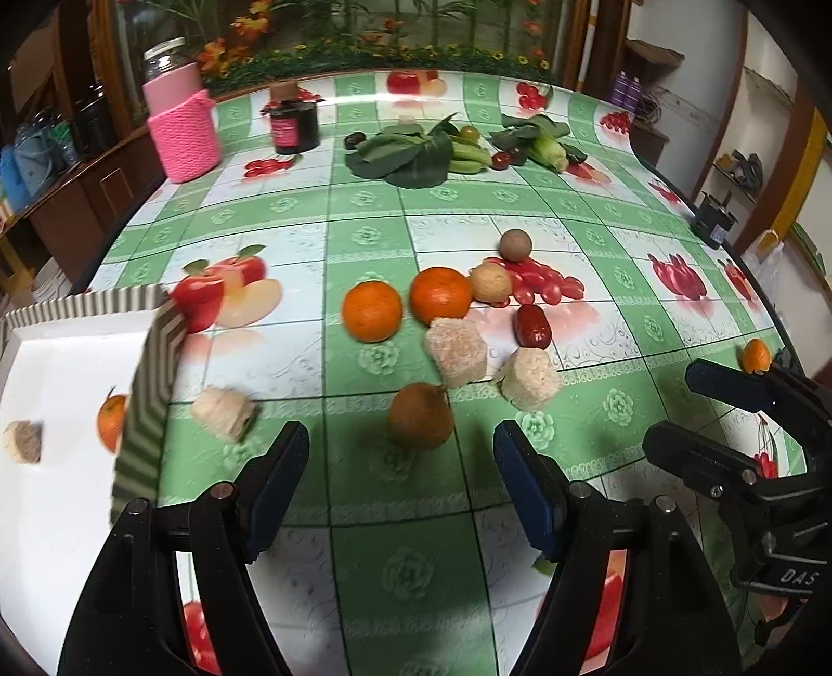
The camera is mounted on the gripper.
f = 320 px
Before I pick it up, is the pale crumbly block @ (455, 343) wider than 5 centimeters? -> No
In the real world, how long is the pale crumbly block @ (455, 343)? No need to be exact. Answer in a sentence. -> The true length of the pale crumbly block @ (455, 343), not its pixel size, is 3 centimeters.
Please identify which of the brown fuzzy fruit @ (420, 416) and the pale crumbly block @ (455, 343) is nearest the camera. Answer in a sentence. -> Depth-wise, of the brown fuzzy fruit @ (420, 416) and the pale crumbly block @ (455, 343), the nearer is the brown fuzzy fruit.
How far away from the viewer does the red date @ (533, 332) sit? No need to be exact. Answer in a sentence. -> The distance between the lens and the red date @ (533, 332) is 15 centimeters.
